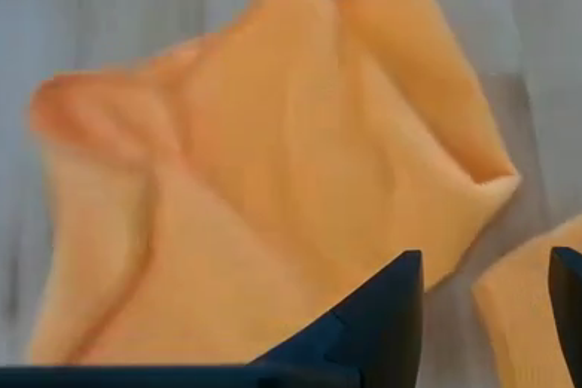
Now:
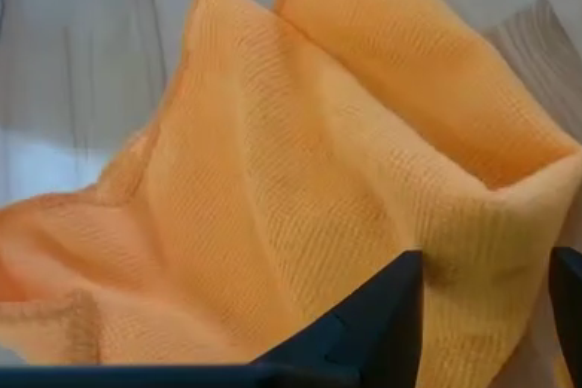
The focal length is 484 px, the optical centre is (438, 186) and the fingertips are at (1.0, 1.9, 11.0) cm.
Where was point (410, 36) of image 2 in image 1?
[432, 64]
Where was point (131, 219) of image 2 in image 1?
[166, 108]
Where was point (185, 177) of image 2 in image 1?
[232, 95]
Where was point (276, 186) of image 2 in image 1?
[312, 129]
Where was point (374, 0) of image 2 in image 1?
[417, 31]
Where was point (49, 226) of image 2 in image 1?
[120, 100]
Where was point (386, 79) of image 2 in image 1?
[408, 84]
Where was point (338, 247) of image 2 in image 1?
[353, 186]
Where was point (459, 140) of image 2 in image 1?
[450, 144]
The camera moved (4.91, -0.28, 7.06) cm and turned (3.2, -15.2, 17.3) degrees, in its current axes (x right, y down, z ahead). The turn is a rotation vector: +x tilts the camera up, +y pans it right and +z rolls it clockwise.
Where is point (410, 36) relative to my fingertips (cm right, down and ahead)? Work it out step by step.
In image 1: (432, 64)
Lens distortion: small
Corrected for the turn = (432, 64) rotated by (-3.2, 15.2, -17.3) degrees = (527, 78)
Parallax in x = 527 - 410 = 117 px
Pixels from centre = 527 - 438 = 89 px
Depth = (focal length * move right - pixels from centre * move ahead) / parallax = (484 * 4.91 - 89 * 7.06) / 117 = (2376.44 - 628.34) / 117 = 1748.1 / 117 = 14.9 cm
Right of the camera = (x - centre x) * depth / focal length = (410 - 438) * 14.9 / 484 = -0.9 cm
Down from the camera = (y - centre y) * depth / focal length = (36 - 186) * 14.9 / 484 = -4.6 cm
From the fingertips = (right, down, depth) - fingertips = (-0.9, -4.6, 14.9) - (1.0, 1.9, 11.0) = (-1.9, -6.5, 3.9) cm
Between the fingers? no
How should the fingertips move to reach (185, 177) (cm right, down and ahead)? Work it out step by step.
In image 1: (232, 95)
Lens distortion: small
Corrected for the turn = (232, 95) rotated by (-3.2, 15.2, -17.3) degrees = (358, 170)
Parallax in x = 358 - 185 = 173 px
Pixels from centre = 358 - 438 = -80 px
Depth = (focal length * move right - pixels from centre * move ahead) / parallax = (484 * 4.91 - (-80) * 7.06) / 173 = (2376.44 - (-564.8)) / 173 = 2941.24 / 173 = 17.0 cm
Right of the camera = (x - centre x) * depth / focal length = (185 - 438) * 17.0 / 484 = -8.9 cm
Down from the camera = (y - centre y) * depth / focal length = (177 - 186) * 17.0 / 484 = -0.3 cm
From the fingertips = (right, down, depth) - fingertips = (-8.9, -0.3, 17.0) - (1.0, 1.9, 11.0) = (-9.9, -2.2, 6.0) cm
Between the fingers? no
